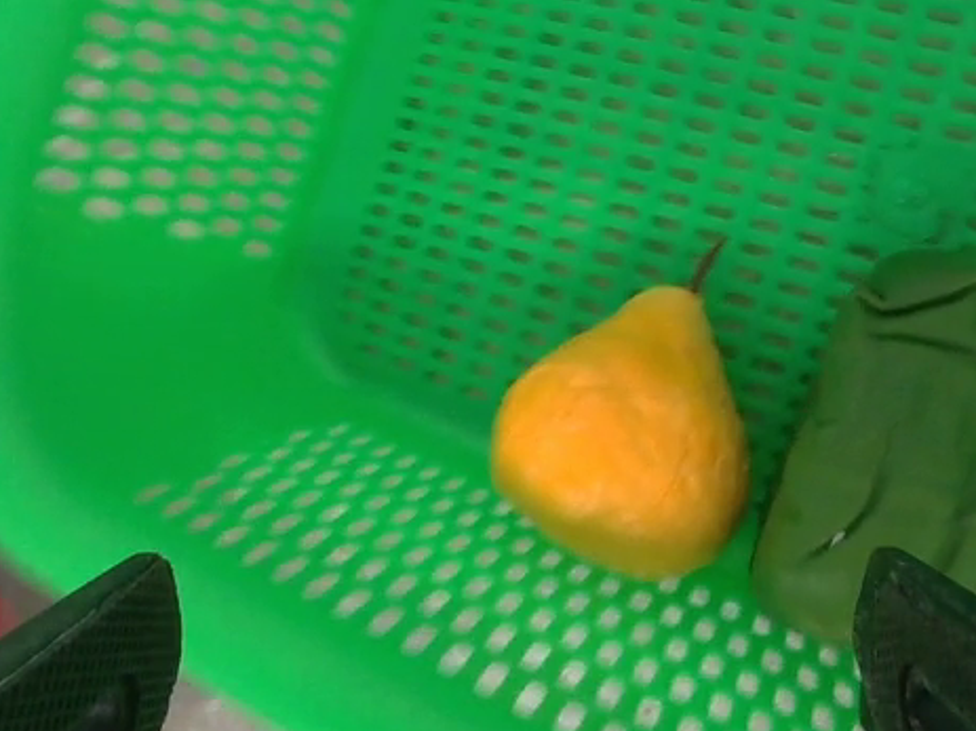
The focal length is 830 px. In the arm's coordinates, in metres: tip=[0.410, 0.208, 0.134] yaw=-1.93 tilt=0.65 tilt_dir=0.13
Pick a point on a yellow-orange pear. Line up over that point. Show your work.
Yellow-orange pear: at (622, 432)
Going straight down, the gripper lands at: (637, 513)
Offset right in the image ≈ -0.002 m
Offset up in the image ≈ 0.015 m
Image right, in the arm's axes = (cos(yaw), sin(yaw)) = (cos(-1.93), sin(-1.93)) = (-0.352, -0.936)
Image up, in the arm's axes = (-sin(yaw), cos(yaw)) = (0.936, -0.352)
Move = offset right × image right + offset up × image up = -0.002 × (-0.352, -0.936) + 0.015 × (0.936, -0.352) = (0.015, -0.003) m
Target = tip + move = (0.410, 0.208) + (0.015, -0.003) = (0.425, 0.205) m
Length of the move = √(0.015² + (-0.003)²) = 0.015 m
Lined up before moving (within 0.02 m)? 0.015 < 0.02, so yes
